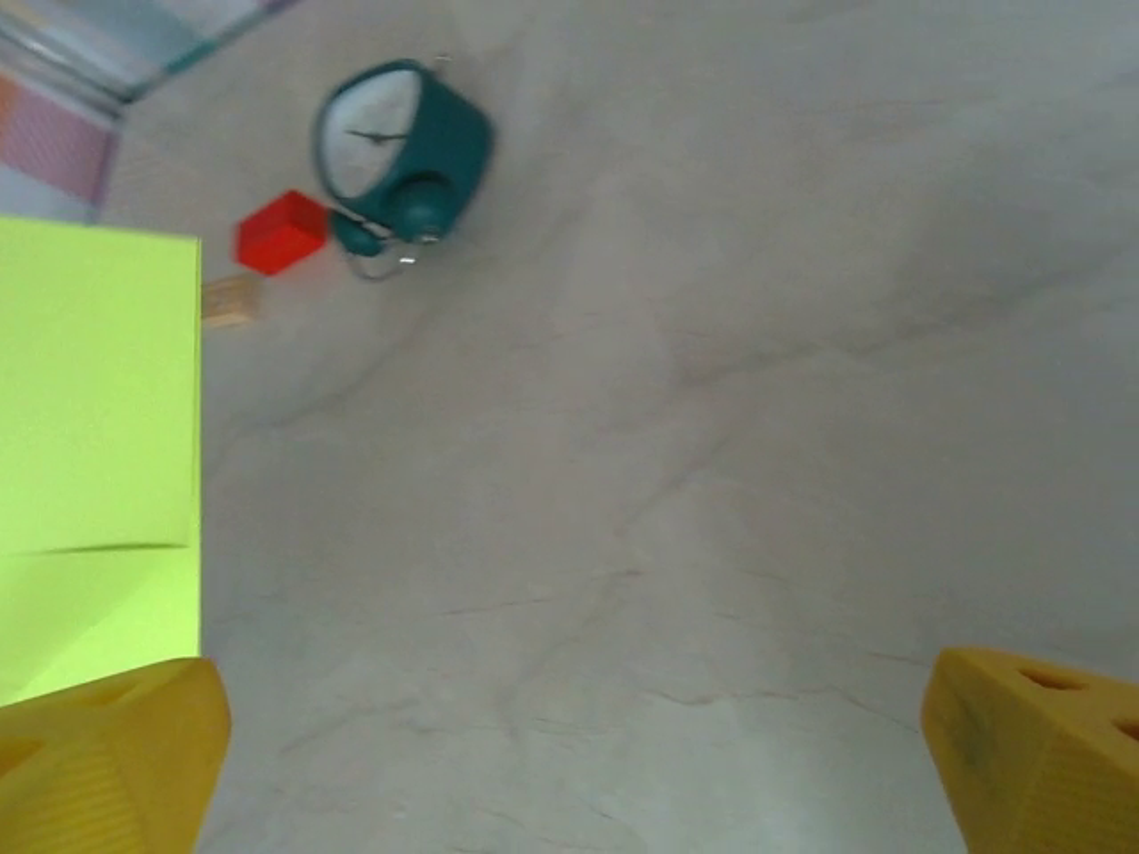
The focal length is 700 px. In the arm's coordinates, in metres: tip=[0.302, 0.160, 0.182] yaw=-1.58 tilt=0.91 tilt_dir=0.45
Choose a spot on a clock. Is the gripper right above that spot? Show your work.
Clock: at (401, 146)
Where the gripper would land: (827, 675)
Error right in the picture: about -0.156 m
Error up in the picture: about 0.245 m
Picture right, in the arm's axes = (cos(yaw), sin(yaw)) = (cos(-1.58), sin(-1.58)) = (-0.009, -1.000)
Picture up, in the arm's axes = (-sin(yaw), cos(yaw)) = (1.000, -0.009)
Move = error right * picture right + error up * picture up = -0.156 * (-0.009, -1.000) + 0.245 * (1.000, -0.009) = (0.246, 0.154) m
New position = tip + move = (0.302, 0.160) + (0.246, 0.154) = (0.548, 0.314) m
Distance to move = sqrt(0.246^2 + 0.154^2) = 0.290 m
Lined up (within 0.02 m)? 0.290 >= 0.02, so no
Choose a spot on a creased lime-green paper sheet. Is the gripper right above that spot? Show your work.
Creased lime-green paper sheet: at (100, 303)
Where the gripper would land: (827, 675)
Error right in the picture: about -0.156 m
Error up in the picture: about 0.105 m
Picture right, in the arm's axes = (cos(yaw), sin(yaw)) = (cos(-1.58), sin(-1.58)) = (-0.009, -1.000)
Picture up, in the arm's axes = (-sin(yaw), cos(yaw)) = (1.000, -0.009)
Move = error right * picture right + error up * picture up = -0.156 * (-0.009, -1.000) + 0.105 * (1.000, -0.009) = (0.106, 0.155) m
New position = tip + move = (0.302, 0.160) + (0.106, 0.155) = (0.408, 0.315) m
Distance to move = sqrt(0.106^2 + 0.155^2) = 0.188 m
Lined up (within 0.02 m)? 0.188 >= 0.02, so no
